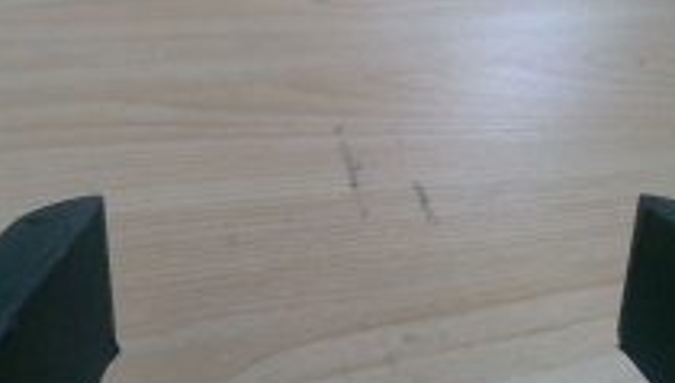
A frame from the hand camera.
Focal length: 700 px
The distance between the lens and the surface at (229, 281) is 19.8 cm.
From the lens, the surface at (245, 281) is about 19.9 cm away.
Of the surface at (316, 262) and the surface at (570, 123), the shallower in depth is the surface at (316, 262).
